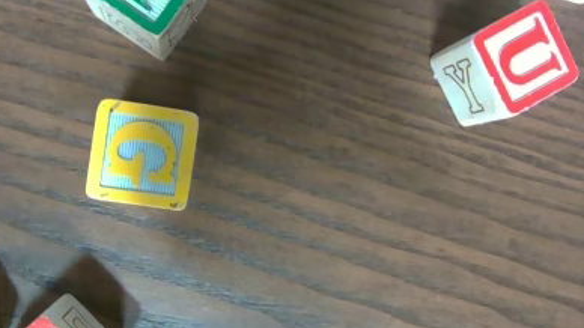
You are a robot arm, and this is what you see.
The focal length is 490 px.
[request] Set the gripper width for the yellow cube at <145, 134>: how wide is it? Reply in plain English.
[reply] Approximately 0.030 meters.
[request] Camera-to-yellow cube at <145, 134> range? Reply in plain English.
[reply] 0.145 meters from the camera.
